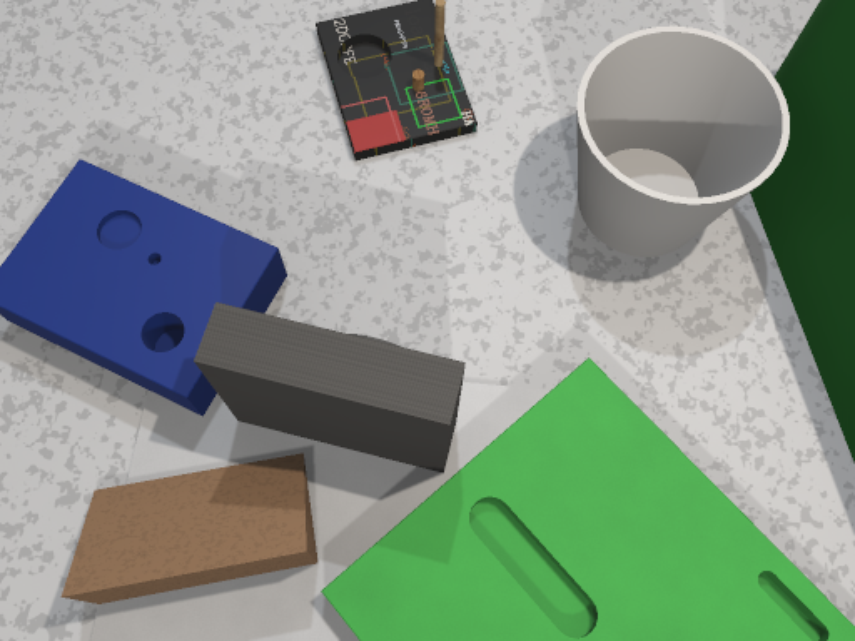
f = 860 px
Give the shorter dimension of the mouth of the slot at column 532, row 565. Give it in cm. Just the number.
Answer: 1.8
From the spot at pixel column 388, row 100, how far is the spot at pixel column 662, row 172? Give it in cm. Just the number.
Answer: 14.3
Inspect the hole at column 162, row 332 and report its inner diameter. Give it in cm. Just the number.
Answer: 1.8
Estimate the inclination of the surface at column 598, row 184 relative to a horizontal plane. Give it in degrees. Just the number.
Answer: 80
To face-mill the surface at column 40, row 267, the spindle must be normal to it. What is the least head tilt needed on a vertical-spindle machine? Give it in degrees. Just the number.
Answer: 0
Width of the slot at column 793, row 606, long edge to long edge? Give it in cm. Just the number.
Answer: 0.8
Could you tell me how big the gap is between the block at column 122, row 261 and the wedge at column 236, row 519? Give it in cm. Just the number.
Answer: 2.4
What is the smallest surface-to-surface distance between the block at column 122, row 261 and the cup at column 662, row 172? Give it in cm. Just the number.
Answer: 13.9
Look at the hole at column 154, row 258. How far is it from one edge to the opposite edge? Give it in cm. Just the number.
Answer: 0.6
